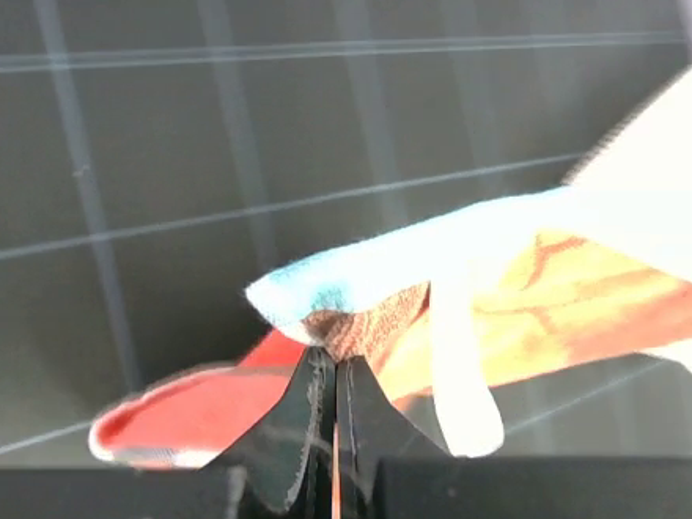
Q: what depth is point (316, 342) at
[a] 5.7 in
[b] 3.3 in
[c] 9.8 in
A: [a]
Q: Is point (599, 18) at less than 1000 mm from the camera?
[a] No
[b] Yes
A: [b]
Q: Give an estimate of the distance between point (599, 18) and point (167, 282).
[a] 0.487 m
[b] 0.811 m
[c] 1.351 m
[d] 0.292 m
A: [a]
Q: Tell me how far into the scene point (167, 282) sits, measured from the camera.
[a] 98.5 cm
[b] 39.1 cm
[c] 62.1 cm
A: [b]
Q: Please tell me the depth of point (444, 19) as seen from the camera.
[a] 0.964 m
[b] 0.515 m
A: [b]
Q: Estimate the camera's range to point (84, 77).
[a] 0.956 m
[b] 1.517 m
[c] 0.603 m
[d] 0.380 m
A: [d]
